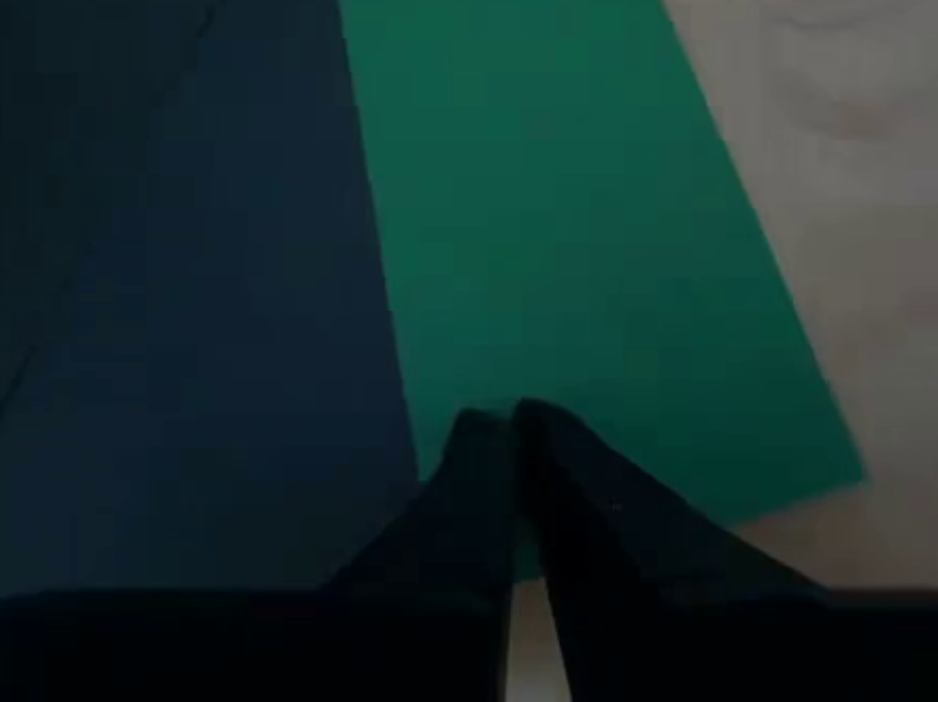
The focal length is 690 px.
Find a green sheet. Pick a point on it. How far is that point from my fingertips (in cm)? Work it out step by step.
Where the fingertips would meet: pixel (520, 439), depth ≈ 10.9 cm
Green sheet: pixel (588, 294), depth ≈ 11.0 cm
Ahead = object depth − fingertip depth = 11.0 − 10.9 = 0.1 cm
Right of the fingertips ≈ 1.1 cm
Down from the fingertips ≈ -2.3 cm
Total distance = √(ahead² + right² + down²) = √(0.1² + 1.1² + (-2.3)²) = 2.6 cm
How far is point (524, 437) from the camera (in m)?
0.097
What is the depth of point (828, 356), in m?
0.103
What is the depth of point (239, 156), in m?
0.115
